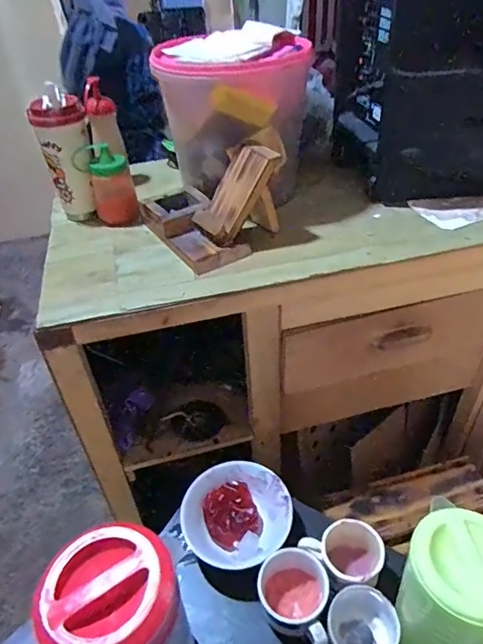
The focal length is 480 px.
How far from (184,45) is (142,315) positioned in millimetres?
483

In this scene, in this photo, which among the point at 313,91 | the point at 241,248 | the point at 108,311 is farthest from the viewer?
the point at 313,91

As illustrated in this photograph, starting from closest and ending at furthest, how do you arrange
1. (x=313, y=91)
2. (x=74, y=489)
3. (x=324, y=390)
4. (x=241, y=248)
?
(x=241, y=248), (x=324, y=390), (x=313, y=91), (x=74, y=489)

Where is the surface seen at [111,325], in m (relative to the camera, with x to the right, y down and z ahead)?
(-0.181, 0.005, 0.666)

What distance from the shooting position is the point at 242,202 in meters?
0.71

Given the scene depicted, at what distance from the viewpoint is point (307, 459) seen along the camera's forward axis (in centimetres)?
100.7

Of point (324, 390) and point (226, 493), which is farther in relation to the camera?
point (324, 390)

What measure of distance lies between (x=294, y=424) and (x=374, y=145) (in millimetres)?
515

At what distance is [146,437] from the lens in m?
0.85

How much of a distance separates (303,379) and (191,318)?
238 millimetres

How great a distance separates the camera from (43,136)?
784 mm

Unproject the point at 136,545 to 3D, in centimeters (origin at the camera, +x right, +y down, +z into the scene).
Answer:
(-10.3, 22.0, 46.8)

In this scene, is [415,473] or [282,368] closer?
[282,368]

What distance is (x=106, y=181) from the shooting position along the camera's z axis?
805 mm

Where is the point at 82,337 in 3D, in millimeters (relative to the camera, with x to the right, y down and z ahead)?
(-216, 21, 651)

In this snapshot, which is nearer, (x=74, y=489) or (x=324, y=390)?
(x=324, y=390)

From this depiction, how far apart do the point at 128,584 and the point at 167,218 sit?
0.51m

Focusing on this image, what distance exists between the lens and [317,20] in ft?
3.63

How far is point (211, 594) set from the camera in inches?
25.30

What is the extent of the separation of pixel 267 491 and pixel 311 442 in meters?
0.31

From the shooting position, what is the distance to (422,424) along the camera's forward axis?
40.14 inches

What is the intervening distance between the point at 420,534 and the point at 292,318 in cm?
34.2

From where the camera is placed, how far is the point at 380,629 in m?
0.59
